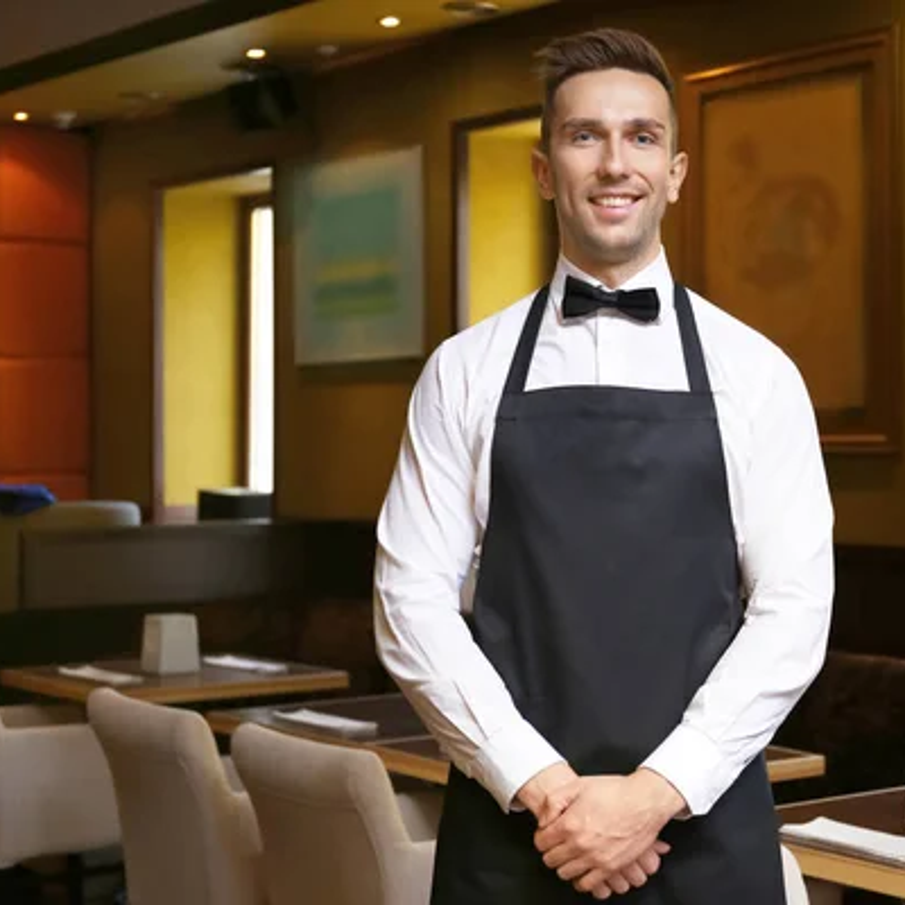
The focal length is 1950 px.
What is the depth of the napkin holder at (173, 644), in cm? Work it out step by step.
Edges: (170, 613), (170, 674)
Real size ~ 18.2 cm
Size in pixels = 674 - 613 = 61 px
Distance = focal length * real size / size in pixels = 1950 * 18.2 / 61 = 581.8 cm
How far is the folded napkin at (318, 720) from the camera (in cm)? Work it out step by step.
Edges: (273, 712), (377, 732)
Real size ~ 25.8 cm
Size in pixels = sqrt((377 - 273)**2 + (732 - 712)**2) = 106 px
Distance = focal length * real size / size in pixels = 1950 * 25.8 / 106 = 474.6 cm
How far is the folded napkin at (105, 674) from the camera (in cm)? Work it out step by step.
Edges: (59, 666), (140, 683)
Real size ~ 23.9 cm
Size in pixels = sqrt((140 - 59)**2 + (683 - 666)**2) = 83 px
Distance = focal length * real size / size in pixels = 1950 * 23.9 / 83 = 561.5 cm
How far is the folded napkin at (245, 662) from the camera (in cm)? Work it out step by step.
Edges: (202, 657), (288, 670)
Real size ~ 26.1 cm
Size in pixels = sqrt((288 - 202)**2 + (670 - 657)**2) = 87 px
Distance = focal length * real size / size in pixels = 1950 * 26.1 / 87 = 585.0 cm
